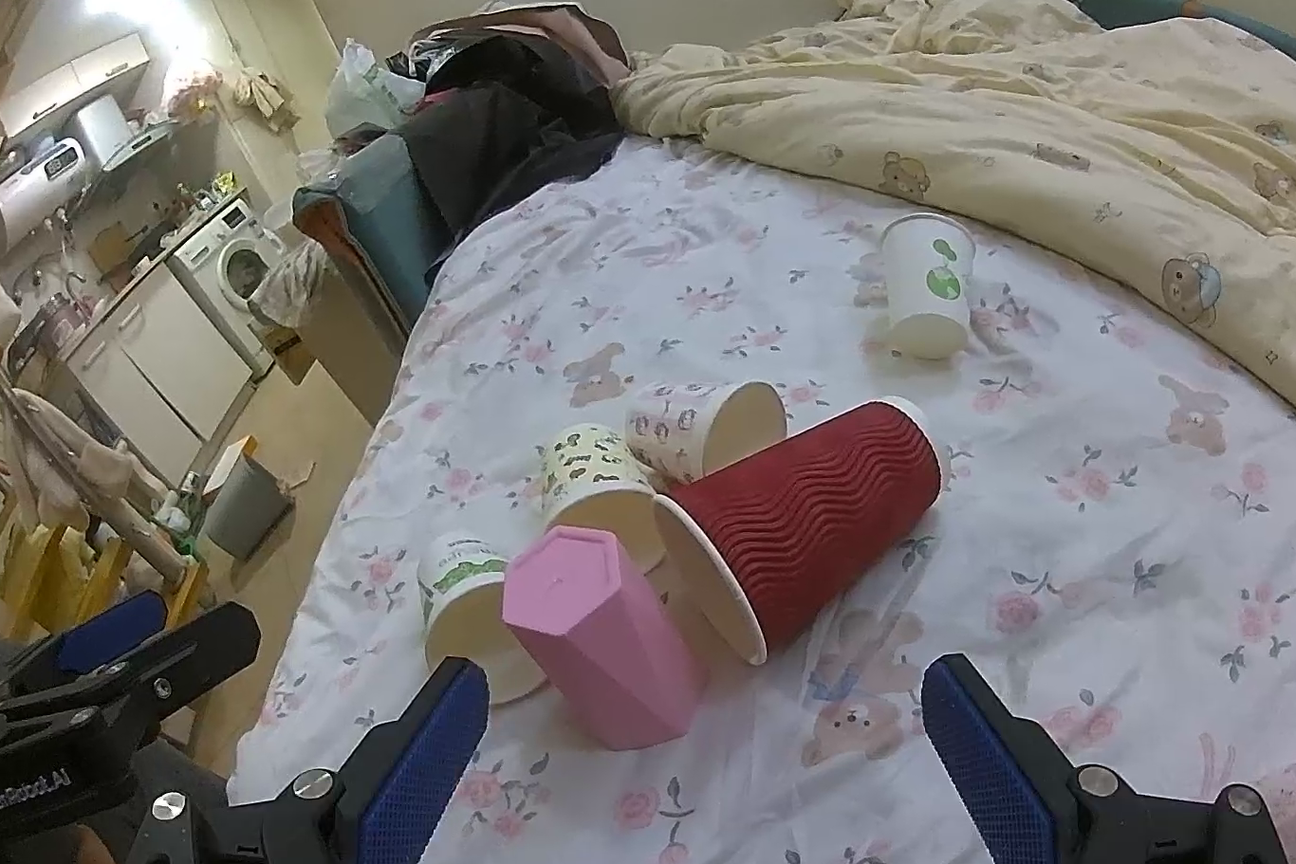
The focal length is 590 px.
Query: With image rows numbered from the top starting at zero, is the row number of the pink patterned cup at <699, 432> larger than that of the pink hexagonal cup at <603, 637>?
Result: no
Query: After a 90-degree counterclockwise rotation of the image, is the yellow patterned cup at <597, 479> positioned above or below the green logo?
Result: below
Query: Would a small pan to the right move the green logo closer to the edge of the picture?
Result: no
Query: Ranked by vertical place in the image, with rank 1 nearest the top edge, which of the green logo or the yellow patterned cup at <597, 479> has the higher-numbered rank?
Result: the yellow patterned cup
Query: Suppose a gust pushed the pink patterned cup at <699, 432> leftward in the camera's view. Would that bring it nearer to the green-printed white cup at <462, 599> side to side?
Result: yes
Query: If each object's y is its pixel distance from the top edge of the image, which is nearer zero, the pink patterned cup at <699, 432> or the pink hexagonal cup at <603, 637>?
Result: the pink patterned cup
